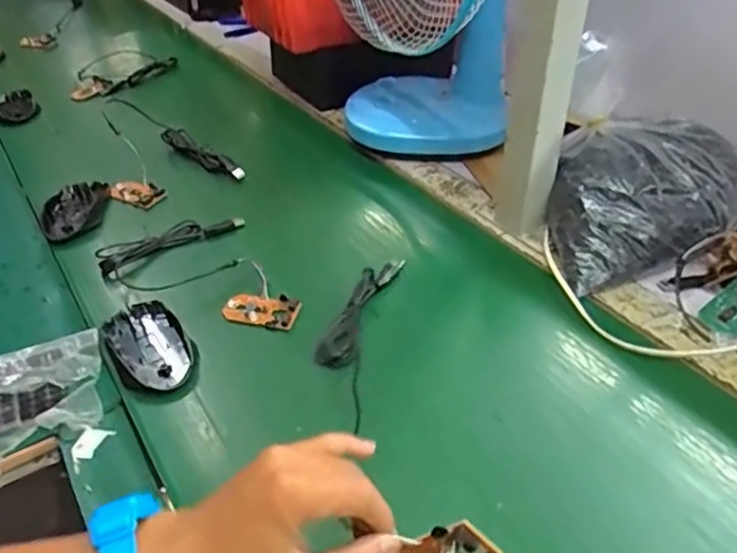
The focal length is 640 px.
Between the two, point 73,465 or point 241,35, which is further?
point 241,35

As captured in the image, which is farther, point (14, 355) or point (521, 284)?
point (521, 284)

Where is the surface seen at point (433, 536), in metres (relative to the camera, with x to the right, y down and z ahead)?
(0.033, 0.133, 0.333)

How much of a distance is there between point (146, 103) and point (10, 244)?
0.428 meters

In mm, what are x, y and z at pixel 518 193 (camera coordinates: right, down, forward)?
(150, -84, 661)

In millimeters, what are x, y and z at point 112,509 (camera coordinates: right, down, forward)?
(-136, 124, 334)

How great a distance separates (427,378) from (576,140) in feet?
0.972

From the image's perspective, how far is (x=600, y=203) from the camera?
62.0 cm

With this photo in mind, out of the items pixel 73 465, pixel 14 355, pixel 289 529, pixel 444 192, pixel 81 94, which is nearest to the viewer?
pixel 289 529

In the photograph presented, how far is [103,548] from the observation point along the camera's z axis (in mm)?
324

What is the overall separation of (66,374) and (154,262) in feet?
0.597

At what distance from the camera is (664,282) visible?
0.614m

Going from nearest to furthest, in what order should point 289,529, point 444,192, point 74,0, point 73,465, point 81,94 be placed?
point 289,529, point 73,465, point 444,192, point 81,94, point 74,0

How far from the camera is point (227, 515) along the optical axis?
1.051 ft

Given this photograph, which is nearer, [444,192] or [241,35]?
[444,192]

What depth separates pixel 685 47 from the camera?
69.4 centimetres

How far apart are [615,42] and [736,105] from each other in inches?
6.44

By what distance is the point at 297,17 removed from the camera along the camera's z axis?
867 millimetres

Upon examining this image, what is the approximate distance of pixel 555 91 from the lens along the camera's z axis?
0.586 meters

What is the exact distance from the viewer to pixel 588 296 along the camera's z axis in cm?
60.8

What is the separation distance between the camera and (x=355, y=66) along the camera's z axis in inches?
43.21

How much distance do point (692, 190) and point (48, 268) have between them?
635 millimetres

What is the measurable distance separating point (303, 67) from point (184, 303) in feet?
2.065
